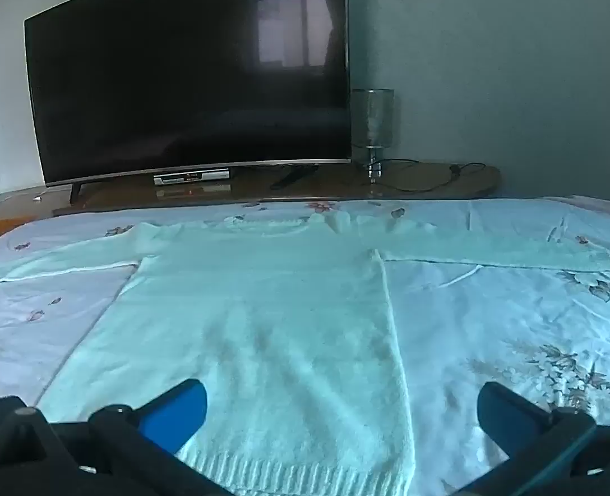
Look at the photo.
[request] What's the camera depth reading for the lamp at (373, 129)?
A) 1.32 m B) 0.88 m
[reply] A)
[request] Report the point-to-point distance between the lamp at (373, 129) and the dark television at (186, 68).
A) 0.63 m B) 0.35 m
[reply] A)
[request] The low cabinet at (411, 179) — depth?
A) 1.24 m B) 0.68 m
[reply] A)
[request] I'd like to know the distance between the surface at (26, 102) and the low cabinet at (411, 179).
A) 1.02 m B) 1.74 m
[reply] B)
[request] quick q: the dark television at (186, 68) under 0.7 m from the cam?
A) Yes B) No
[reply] B)
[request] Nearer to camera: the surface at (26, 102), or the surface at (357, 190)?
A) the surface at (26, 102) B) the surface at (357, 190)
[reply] B)
